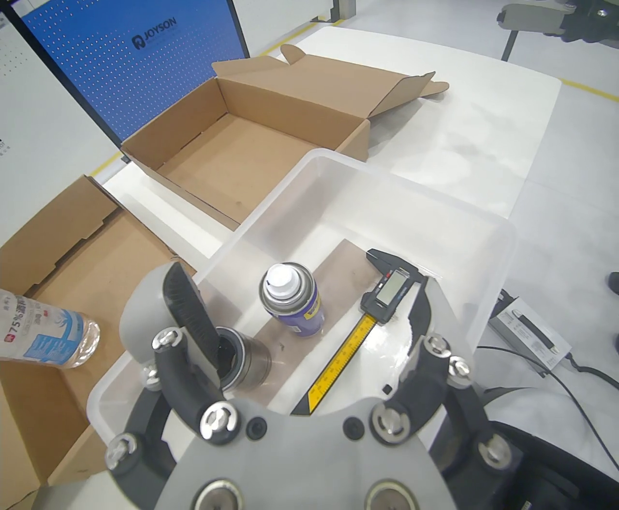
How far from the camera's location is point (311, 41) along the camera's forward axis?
1.872ft

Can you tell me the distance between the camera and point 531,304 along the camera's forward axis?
0.889m

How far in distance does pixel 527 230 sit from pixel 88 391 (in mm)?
1550

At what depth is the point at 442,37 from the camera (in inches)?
79.52

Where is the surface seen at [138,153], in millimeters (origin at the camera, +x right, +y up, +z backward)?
(-277, 185, -370)

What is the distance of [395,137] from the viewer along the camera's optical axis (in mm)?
369

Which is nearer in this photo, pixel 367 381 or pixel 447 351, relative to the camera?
pixel 447 351

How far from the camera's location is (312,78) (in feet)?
1.372

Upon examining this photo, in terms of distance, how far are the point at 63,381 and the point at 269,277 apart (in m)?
0.311

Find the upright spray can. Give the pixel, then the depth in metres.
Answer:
(291,304), 0.166 metres

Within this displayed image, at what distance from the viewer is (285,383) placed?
23.0cm

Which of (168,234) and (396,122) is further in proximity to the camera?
(396,122)

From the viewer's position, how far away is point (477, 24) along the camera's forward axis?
2.077m

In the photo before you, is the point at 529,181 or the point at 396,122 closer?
the point at 396,122

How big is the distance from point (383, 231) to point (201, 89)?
16.25 inches

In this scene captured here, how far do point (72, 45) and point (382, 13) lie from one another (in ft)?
10.021

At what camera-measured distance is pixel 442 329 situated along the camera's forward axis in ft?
0.300

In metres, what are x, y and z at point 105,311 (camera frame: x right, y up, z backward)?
(-0.264, -0.061, -0.294)
